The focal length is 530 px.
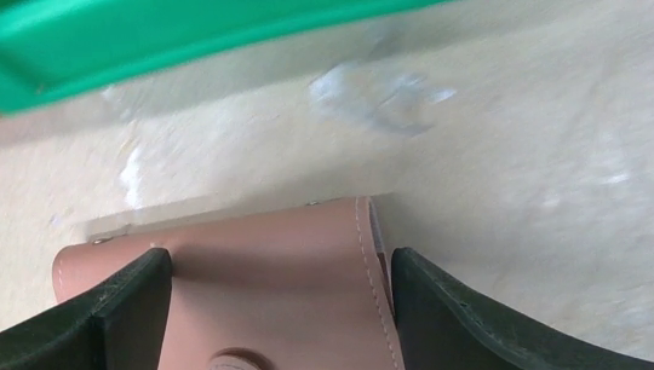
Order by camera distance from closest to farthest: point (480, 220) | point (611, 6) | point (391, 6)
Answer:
point (391, 6), point (611, 6), point (480, 220)

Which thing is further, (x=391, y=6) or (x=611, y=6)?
(x=611, y=6)

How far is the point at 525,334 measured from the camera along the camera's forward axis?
88 millimetres

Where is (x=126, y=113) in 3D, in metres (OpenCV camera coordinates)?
(-0.062, -0.022, 0.159)

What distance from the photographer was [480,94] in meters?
0.14

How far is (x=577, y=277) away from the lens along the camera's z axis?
0.499 feet

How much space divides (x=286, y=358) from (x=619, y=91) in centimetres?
11.5

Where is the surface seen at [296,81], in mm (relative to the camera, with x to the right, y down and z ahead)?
(-9, -29, 147)

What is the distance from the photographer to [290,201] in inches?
6.27

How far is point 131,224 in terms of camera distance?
6.75 inches

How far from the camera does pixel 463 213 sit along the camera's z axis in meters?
0.15

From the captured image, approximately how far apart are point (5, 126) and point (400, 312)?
0.14m

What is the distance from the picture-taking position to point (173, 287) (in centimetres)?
15.5

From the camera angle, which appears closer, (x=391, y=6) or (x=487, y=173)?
(x=391, y=6)

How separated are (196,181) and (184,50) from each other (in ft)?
0.18

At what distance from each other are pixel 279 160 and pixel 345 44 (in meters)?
0.04

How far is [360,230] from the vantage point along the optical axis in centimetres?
14.1

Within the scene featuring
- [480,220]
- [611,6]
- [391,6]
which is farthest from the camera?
[480,220]

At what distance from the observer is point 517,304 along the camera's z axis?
0.16 metres

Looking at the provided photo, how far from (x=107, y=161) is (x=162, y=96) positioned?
0.03 metres

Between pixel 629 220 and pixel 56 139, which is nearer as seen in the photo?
pixel 629 220

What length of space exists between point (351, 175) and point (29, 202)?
0.11 metres

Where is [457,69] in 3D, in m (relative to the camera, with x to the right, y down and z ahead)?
(0.033, -0.030, 0.140)
